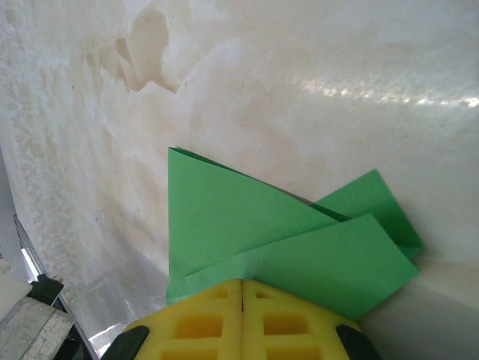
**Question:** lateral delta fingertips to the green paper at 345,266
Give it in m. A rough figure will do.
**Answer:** 0.02 metres to the right.

